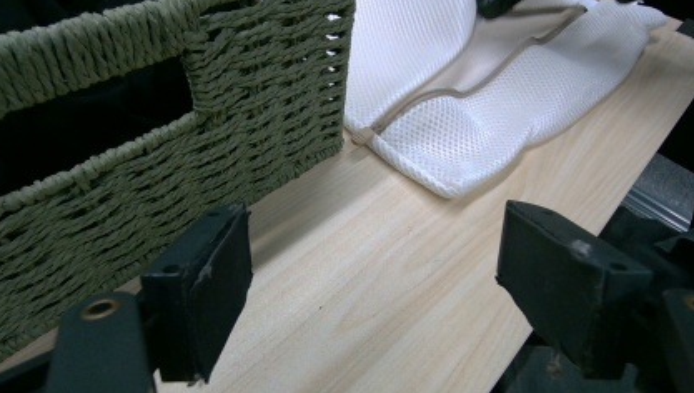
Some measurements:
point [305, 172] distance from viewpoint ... 23.5 centimeters
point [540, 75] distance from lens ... 31.8 centimeters
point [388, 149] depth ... 24.3 centimeters
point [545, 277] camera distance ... 8.0 centimeters
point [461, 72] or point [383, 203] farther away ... Point [461, 72]
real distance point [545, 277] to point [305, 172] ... 17.4 centimeters
